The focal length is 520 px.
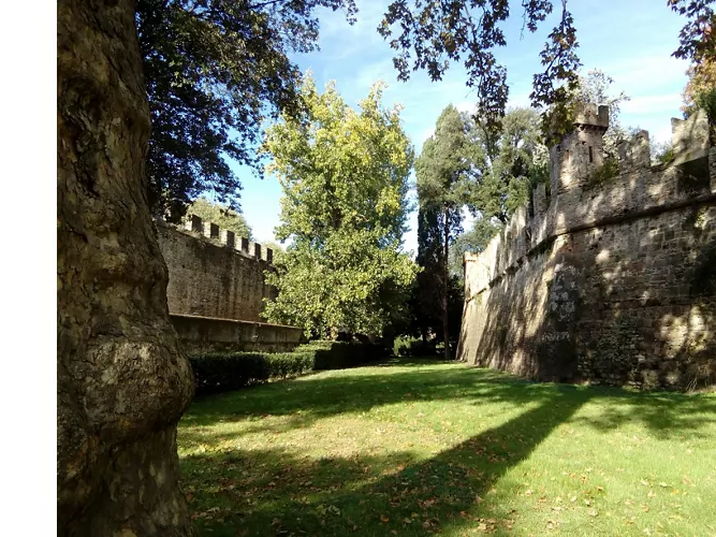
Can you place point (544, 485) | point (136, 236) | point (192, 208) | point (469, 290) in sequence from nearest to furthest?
point (136, 236) → point (544, 485) → point (469, 290) → point (192, 208)

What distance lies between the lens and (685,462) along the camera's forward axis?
491 centimetres

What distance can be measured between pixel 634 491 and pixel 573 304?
25.9 ft

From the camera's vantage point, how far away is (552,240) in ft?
41.8

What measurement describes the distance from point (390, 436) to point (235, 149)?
20.5ft

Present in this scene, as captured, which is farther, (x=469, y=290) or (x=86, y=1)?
(x=469, y=290)

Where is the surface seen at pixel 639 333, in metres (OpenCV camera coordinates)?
(5.91, 1.37, 10.29)

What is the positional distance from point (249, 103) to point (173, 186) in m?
2.27

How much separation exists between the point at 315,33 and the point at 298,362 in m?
10.1

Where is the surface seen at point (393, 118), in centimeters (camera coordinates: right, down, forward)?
(163, -681, 2338)

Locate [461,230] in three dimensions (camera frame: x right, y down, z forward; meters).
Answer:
(6.85, -2.54, 33.73)

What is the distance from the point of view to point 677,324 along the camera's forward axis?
968cm

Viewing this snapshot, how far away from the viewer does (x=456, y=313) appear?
32.6 m

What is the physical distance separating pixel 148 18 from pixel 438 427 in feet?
22.0

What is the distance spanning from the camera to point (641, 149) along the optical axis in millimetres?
10638

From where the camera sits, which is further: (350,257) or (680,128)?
(350,257)

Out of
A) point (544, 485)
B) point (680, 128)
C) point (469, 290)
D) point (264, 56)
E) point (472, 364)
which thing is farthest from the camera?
point (469, 290)

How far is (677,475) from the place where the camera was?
455cm

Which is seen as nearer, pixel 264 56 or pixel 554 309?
pixel 264 56

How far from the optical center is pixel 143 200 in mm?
2529

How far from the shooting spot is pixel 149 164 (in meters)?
8.82

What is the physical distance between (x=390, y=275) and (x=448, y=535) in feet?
60.7

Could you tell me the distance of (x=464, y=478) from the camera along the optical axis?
4.69 metres
